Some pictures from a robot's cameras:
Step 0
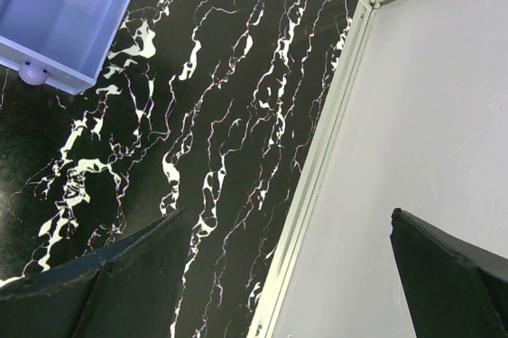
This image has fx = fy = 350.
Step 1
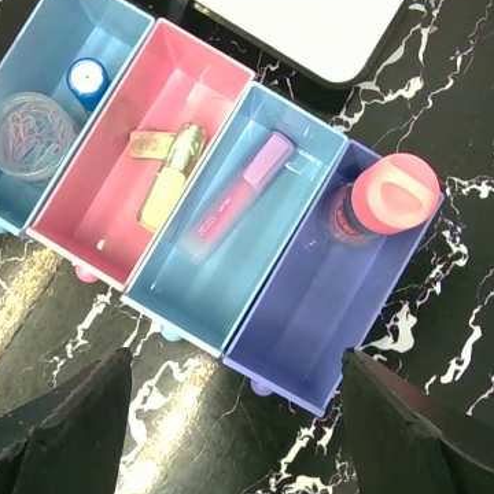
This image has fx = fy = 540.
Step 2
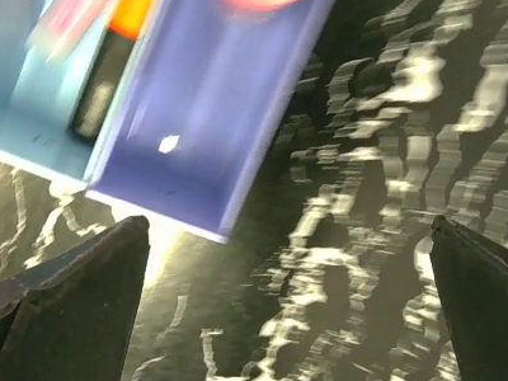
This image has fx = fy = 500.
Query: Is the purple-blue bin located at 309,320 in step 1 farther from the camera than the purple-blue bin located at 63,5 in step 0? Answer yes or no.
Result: yes
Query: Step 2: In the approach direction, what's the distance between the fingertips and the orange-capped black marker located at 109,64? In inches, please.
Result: 7
